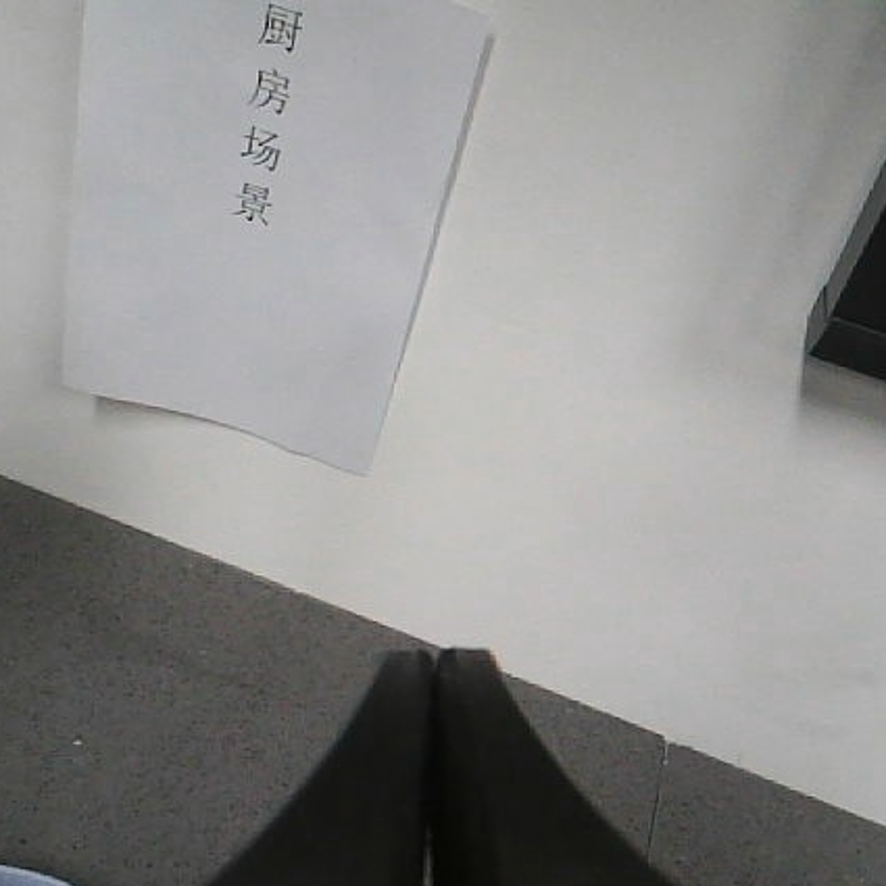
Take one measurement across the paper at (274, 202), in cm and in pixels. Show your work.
Real size ~ 20.8 cm
Endpoints: (75, 150), (430, 244)
Apparent size = sqrt((430 - 75)**2 + (244 - 150)**2) = 367 px
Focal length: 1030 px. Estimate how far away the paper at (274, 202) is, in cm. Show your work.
Distance = focal length * real size / apparent size = 1030 * 20.8 / 367 = 58.4 cm
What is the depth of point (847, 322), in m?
0.467
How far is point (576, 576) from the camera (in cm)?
64.7
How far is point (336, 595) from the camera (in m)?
0.715
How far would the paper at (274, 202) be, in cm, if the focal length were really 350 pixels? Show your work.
Distance = focal length * real size / apparent size = 350 * 20.8 / 367 = 19.8 cm
